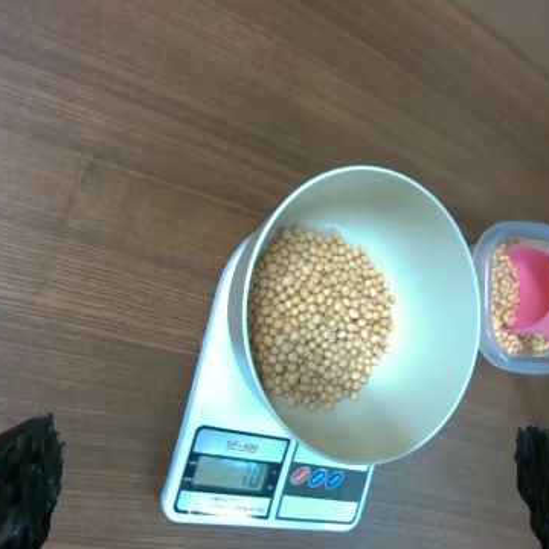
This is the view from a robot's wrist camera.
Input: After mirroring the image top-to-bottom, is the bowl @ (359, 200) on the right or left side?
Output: right
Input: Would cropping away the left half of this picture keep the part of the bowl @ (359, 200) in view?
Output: yes
